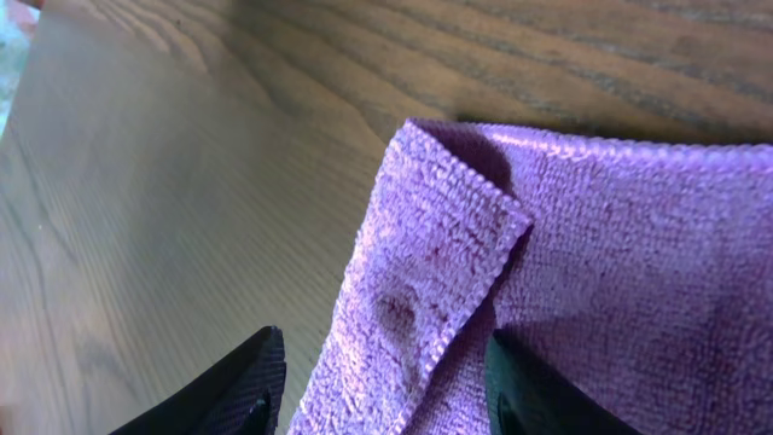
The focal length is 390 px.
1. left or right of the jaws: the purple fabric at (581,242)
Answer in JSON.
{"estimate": "right"}
